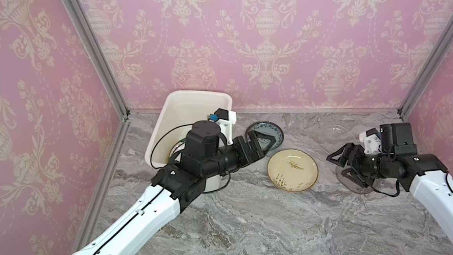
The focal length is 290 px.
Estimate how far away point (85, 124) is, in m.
1.00
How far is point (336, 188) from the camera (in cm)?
100.2
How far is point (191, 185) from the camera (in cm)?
54.9
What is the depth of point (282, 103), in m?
1.25
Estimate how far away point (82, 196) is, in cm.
98.0
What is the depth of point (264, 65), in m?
1.10
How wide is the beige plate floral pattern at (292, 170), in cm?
17.6
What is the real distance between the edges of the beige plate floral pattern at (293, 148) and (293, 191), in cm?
16.1
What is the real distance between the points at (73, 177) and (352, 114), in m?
1.07
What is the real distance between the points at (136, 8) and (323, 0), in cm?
59.4
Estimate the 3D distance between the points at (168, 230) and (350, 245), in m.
0.56
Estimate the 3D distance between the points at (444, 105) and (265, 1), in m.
0.72
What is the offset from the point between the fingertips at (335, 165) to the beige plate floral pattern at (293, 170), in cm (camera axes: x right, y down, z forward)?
-8.6, 3.7, 21.5
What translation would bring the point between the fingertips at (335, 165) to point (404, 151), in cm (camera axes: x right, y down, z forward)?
9.6, -4.8, -19.2
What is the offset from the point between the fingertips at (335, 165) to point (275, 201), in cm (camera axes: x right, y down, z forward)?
-15.6, 13.5, 14.4
